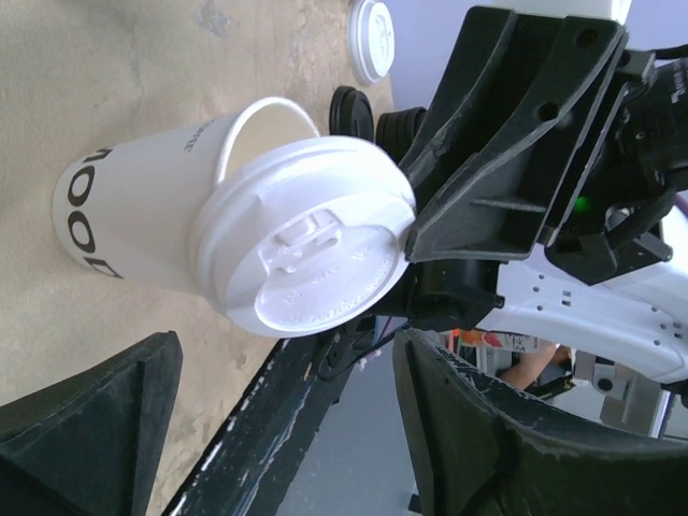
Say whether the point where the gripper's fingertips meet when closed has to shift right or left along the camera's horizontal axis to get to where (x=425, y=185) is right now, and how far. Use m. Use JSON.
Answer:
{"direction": "right", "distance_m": 0.052}

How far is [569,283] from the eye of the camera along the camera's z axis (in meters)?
0.456

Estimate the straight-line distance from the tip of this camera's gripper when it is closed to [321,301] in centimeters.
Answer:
2.6

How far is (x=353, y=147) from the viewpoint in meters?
0.148

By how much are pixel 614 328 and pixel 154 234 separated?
423mm

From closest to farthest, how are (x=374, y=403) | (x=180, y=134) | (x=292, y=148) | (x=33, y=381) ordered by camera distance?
(x=292, y=148)
(x=180, y=134)
(x=33, y=381)
(x=374, y=403)

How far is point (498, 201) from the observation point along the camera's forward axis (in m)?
0.194

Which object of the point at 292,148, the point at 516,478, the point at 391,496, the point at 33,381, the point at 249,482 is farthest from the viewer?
the point at 391,496

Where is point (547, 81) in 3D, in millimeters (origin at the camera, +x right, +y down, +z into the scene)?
(81, -71, 190)

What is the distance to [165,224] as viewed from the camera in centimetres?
16.5

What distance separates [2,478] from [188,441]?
26.0cm

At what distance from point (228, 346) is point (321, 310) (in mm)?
183

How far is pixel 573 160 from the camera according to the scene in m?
0.220

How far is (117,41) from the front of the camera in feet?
0.771

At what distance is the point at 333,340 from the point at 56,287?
0.286 metres

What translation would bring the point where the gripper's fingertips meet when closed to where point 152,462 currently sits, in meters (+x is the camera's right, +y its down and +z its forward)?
(-0.033, 0.028, -0.029)

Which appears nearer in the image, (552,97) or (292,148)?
(292,148)

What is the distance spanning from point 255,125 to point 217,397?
22.3 centimetres

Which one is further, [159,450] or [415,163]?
[415,163]

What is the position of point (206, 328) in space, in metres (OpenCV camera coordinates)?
(-0.094, 0.048, 0.309)

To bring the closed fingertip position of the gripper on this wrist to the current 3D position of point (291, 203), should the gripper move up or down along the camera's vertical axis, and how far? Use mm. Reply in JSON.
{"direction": "up", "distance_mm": 43}

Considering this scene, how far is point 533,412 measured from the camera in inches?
3.28

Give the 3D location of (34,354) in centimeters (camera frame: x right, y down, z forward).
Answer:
(-14.1, 4.4, 20.0)

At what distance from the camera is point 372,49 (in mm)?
515

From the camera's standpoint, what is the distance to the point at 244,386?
1.157 ft

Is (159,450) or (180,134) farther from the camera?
(180,134)

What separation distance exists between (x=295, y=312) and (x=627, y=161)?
216mm
